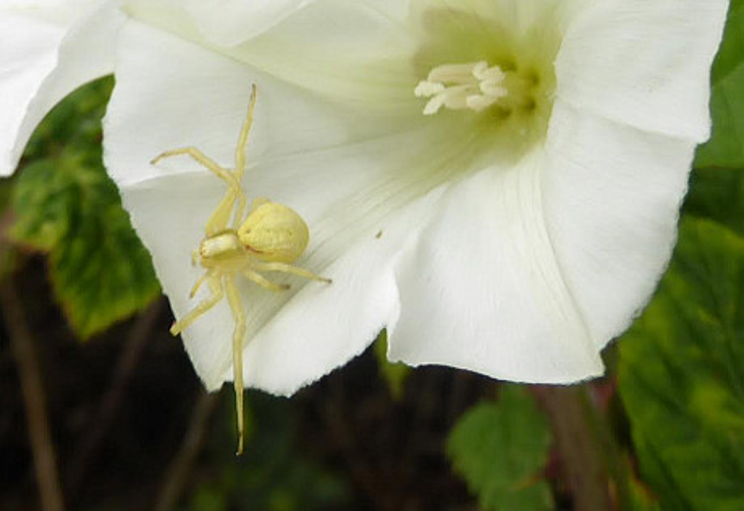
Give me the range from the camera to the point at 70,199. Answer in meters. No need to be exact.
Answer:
0.18 meters
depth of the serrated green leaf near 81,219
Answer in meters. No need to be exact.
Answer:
0.19 meters
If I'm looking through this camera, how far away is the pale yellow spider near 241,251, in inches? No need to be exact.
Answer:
6 inches
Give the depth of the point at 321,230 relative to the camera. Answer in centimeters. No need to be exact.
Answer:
15 centimeters
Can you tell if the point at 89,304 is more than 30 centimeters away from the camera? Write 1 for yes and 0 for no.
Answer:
0
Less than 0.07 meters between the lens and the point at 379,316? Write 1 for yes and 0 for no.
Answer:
0
